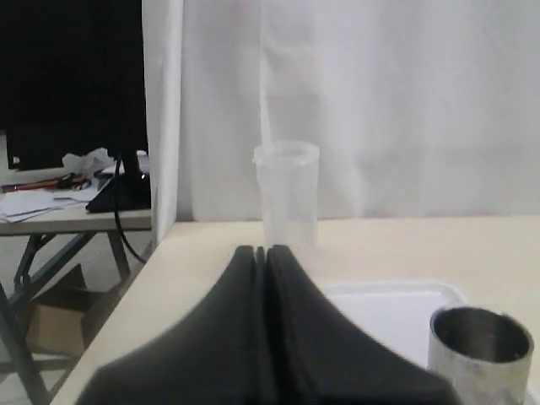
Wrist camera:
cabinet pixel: not in the image
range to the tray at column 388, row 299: 49 cm
